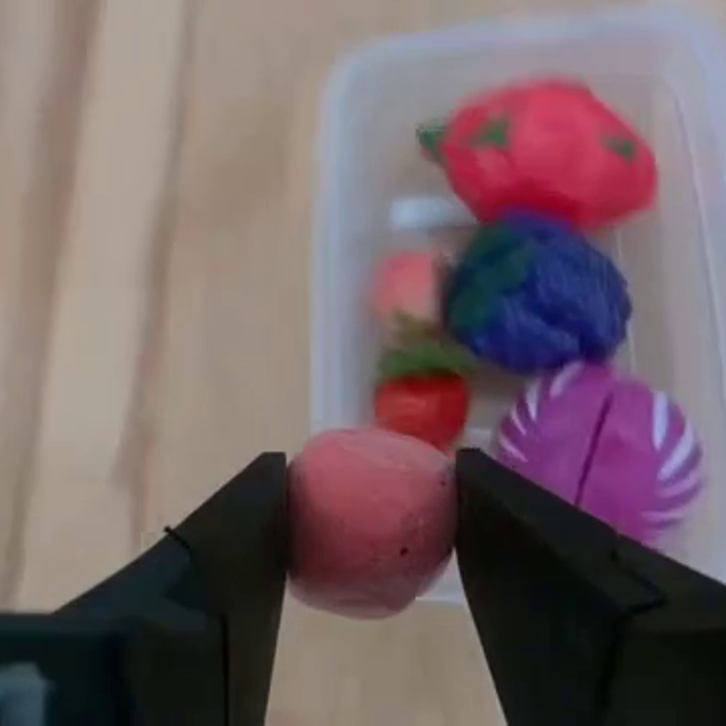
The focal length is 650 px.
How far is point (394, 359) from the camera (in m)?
0.20
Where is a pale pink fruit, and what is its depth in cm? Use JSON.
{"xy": [368, 519], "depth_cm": 9.4}
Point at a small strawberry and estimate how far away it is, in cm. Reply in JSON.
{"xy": [422, 400], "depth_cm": 20.0}
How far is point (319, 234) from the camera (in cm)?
20.0
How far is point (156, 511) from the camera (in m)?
0.24
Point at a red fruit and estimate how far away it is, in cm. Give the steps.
Position in the image: (551, 150)
Edges: (439, 141), (653, 161)
Size in the image = √((653 − 439)² + (161 − 141)²) = 215 px
True size ≈ 6.6 cm
Depth = focal length × true size / size in the image = 650 × 6.6 / 215 = 20.0 cm
